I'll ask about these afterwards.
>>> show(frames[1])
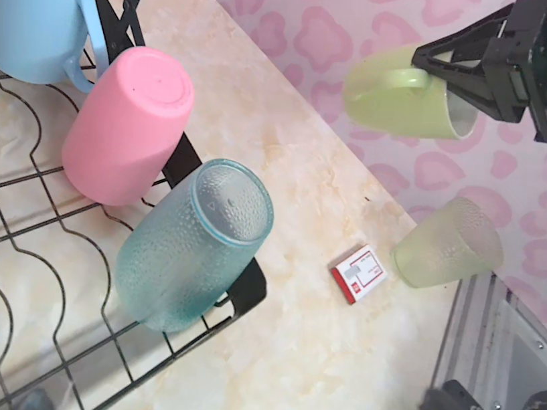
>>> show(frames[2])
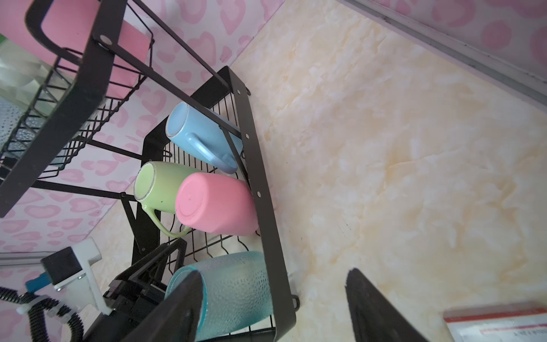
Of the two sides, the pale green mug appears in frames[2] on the left.
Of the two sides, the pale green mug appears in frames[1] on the right.
